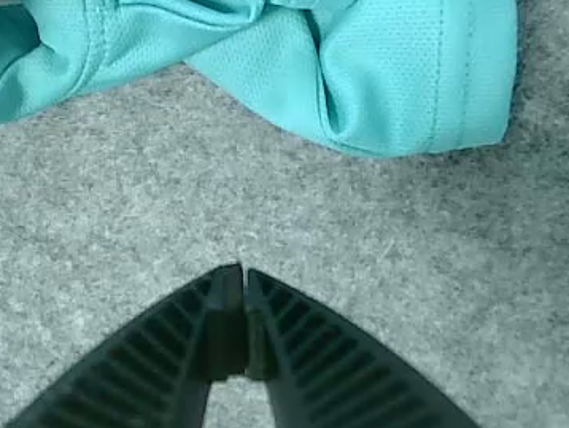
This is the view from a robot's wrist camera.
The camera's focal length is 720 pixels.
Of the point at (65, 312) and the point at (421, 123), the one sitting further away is the point at (65, 312).
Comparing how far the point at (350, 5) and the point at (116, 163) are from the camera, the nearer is the point at (350, 5).
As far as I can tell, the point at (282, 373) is one hundred seven millimetres from the camera.
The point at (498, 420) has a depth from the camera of one hundred ninety-nine millimetres.
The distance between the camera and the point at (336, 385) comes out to one hundred three millimetres.
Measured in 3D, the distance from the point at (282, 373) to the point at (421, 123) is eighty-six millimetres.
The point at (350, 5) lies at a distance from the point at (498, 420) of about one hundred seventeen millimetres.
